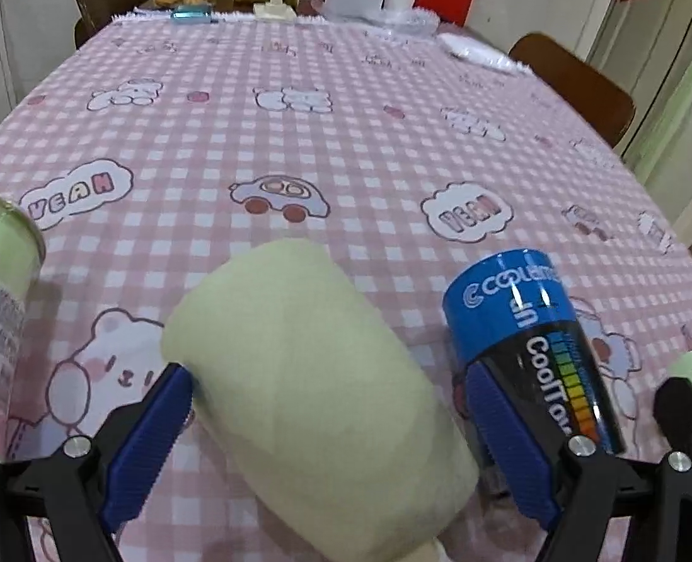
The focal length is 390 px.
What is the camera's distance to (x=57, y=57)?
2.821 feet

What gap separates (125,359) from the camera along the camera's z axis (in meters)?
0.165

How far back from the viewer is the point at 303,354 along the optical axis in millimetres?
109

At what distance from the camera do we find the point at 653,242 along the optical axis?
14.03 inches

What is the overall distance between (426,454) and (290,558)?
0.081 meters

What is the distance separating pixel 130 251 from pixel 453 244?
8.37 inches

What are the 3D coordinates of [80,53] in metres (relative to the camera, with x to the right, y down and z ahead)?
(-0.358, -0.306, 0.367)

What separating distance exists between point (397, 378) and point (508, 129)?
1.391 ft

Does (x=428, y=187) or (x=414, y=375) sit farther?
(x=428, y=187)

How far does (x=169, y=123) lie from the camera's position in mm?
291

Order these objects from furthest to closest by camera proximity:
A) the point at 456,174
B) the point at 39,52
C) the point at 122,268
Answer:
the point at 39,52 > the point at 456,174 > the point at 122,268

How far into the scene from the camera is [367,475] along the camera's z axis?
10.1 centimetres

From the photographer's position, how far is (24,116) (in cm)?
26.1

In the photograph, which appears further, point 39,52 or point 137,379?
point 39,52

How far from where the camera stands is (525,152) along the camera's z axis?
1.300 feet

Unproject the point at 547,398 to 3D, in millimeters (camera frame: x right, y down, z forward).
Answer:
(79, 47, 133)

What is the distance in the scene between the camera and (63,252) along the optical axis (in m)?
0.191

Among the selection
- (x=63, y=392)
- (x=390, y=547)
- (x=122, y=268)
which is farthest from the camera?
(x=122, y=268)

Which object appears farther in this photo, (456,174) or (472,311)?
(456,174)

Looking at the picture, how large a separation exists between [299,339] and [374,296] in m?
0.117

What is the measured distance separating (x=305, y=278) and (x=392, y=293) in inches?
4.41

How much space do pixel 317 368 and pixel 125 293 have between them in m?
0.138

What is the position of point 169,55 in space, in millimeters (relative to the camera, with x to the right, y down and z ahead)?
(-216, -277, 385)
